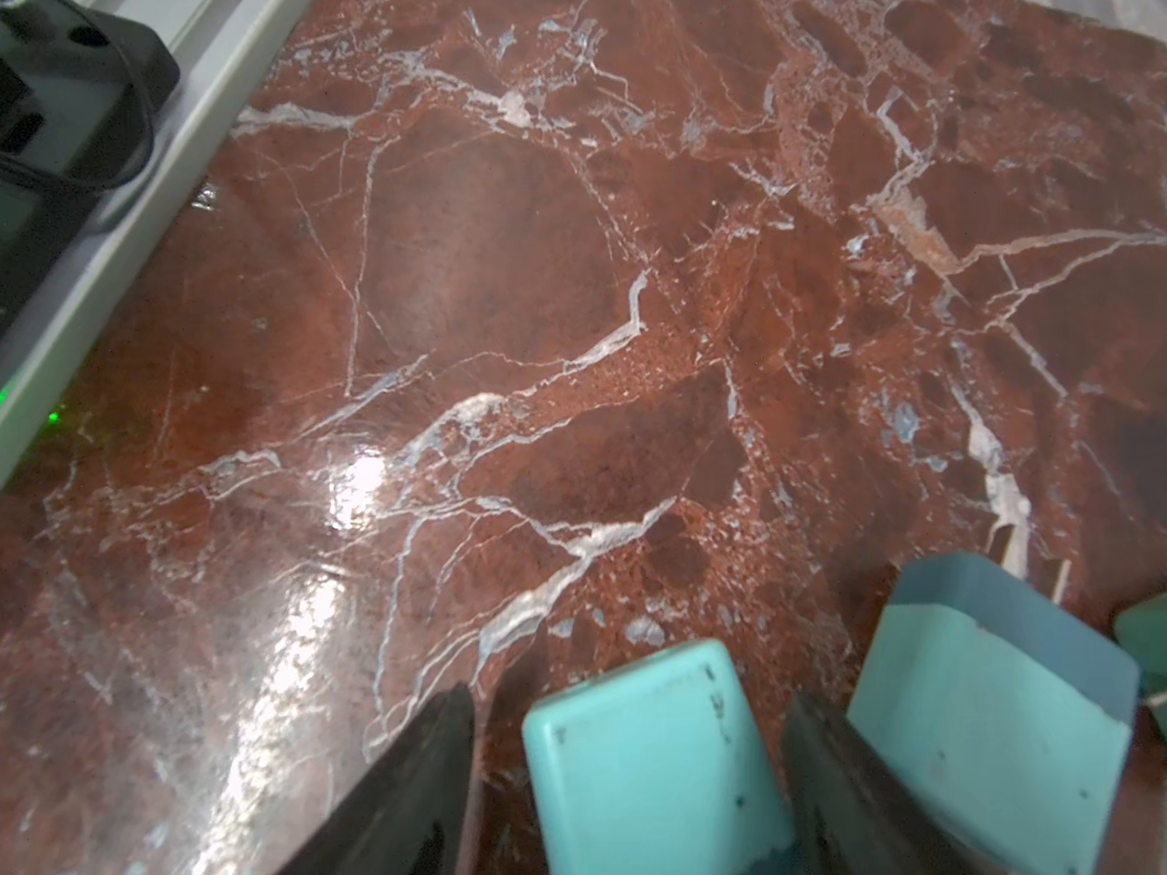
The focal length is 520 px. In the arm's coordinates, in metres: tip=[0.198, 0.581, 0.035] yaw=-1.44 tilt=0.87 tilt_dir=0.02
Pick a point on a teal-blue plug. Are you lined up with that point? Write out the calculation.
Teal-blue plug: at (656, 776)
Spot straight below the gripper: (627, 714)
Gap right in the image ≈ 0.004 m
Gap up in the image ≈ -0.008 m
Image right, in the arm's axes = (cos(yaw), sin(yaw)) = (cos(-1.44), sin(-1.44)) = (0.130, -0.991)
Image up, in the arm's axes = (-sin(yaw), cos(yaw)) = (0.991, 0.130)
Move = gap right × image right + gap up × image up = 0.004 × (0.130, -0.991) + (-0.008) × (0.991, 0.130) = (-0.007, -0.005) m
New position = tip + move = (0.198, 0.581) + (-0.007, -0.005) = (0.191, 0.576) m
Length of the move = √((-0.007)² + (-0.005)²) = 0.009 m
Lined up (within 0.02 m)? 0.009 < 0.02, so yes
